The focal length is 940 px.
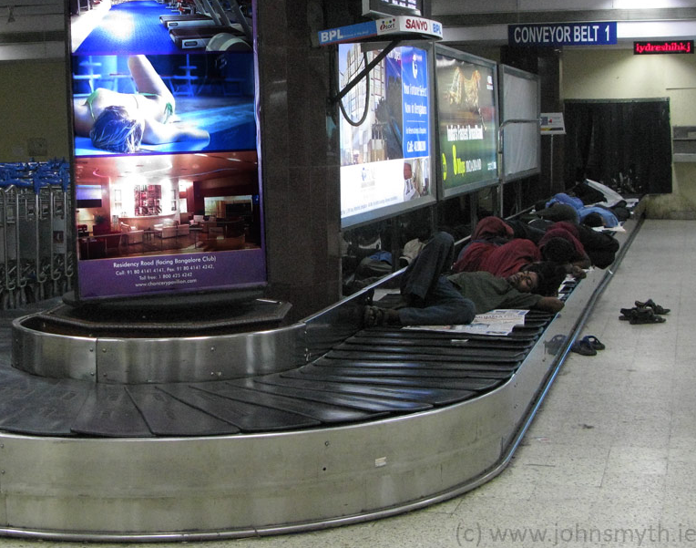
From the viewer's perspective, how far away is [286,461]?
3.20 metres

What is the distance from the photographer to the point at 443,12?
11.9 m

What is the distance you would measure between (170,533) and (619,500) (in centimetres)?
157

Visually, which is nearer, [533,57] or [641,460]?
[641,460]

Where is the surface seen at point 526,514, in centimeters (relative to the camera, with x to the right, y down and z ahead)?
(63, 85, 329)

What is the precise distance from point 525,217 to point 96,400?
7.93 metres

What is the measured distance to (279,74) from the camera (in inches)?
185

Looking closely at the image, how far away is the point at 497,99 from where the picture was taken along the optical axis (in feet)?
37.6

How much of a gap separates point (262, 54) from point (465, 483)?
7.48 ft

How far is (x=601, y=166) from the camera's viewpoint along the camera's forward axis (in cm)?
1712

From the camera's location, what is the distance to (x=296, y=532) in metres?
3.17

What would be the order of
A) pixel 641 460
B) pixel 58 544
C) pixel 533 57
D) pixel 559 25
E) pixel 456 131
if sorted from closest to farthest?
1. pixel 58 544
2. pixel 641 460
3. pixel 456 131
4. pixel 559 25
5. pixel 533 57

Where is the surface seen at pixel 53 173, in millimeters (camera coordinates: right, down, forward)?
(-3516, -1196, 11176)

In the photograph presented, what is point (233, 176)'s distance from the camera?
14.2 feet

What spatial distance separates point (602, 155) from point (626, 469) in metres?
14.2

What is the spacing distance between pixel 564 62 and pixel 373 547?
14.9 metres

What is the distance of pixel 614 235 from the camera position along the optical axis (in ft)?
36.3

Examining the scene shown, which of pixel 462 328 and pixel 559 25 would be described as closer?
pixel 462 328

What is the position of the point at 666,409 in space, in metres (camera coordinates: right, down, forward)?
(1.56, 0.66, 4.57)

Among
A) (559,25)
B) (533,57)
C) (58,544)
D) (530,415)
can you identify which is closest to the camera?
(58,544)

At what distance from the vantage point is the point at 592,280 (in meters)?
7.89

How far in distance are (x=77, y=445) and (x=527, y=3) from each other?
10.4 m

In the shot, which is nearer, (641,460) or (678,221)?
(641,460)
